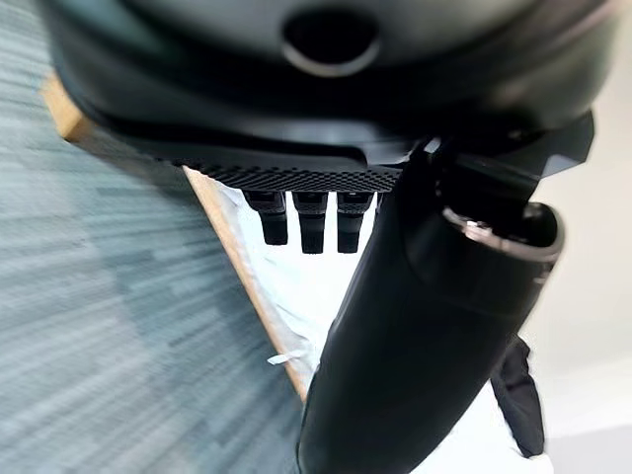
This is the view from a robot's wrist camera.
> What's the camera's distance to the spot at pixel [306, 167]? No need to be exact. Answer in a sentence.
The spot at pixel [306, 167] appears at a camera distance of 7 centimeters.
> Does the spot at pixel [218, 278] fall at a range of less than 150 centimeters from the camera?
yep
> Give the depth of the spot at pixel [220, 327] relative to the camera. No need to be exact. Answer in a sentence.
The camera sees the spot at pixel [220, 327] at a depth of 90 centimeters.
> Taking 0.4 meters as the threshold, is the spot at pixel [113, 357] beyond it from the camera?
yep
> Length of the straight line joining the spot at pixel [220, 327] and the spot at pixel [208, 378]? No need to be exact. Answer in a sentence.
The estimated distance from the spot at pixel [208, 378] to the spot at pixel [220, 327] is 15 centimeters.
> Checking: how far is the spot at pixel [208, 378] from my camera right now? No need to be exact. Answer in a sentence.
The z-distance from the camera to the spot at pixel [208, 378] is 80 centimeters.
